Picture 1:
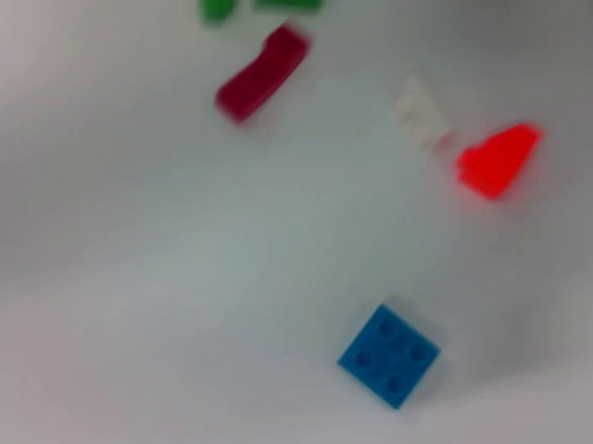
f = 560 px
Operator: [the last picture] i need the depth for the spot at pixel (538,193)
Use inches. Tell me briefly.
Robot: About 10.0 inches.
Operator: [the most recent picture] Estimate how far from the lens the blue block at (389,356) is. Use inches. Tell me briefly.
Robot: Estimated at 9.2 inches.
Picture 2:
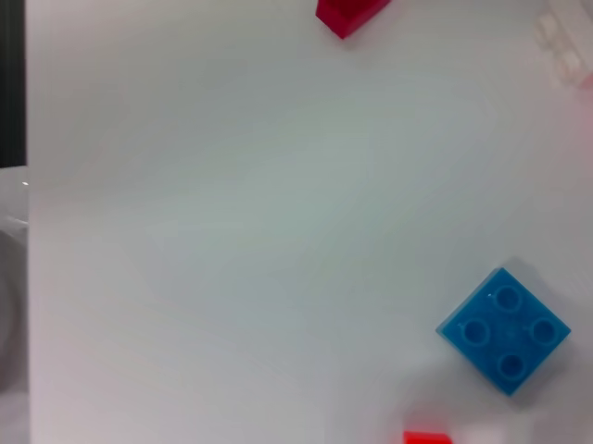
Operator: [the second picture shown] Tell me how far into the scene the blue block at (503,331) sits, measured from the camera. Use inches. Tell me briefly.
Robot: 7.5 inches from the camera.
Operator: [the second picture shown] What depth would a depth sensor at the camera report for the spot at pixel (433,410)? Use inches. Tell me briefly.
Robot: Roughly 7.7 inches from the viewpoint.
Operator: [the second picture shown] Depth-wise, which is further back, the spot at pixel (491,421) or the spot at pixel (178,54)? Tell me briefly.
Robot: The spot at pixel (178,54).
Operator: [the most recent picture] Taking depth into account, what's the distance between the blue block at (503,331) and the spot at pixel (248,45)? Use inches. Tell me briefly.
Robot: Roughly 5.6 inches.
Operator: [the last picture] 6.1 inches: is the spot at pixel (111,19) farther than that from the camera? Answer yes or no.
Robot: Yes.
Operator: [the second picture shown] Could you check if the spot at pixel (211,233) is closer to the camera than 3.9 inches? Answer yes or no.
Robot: No.
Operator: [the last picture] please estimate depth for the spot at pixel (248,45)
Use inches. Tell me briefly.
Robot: 8.7 inches from the camera.
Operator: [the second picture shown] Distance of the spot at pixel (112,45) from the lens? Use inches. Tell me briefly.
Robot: Approximately 8.8 inches.
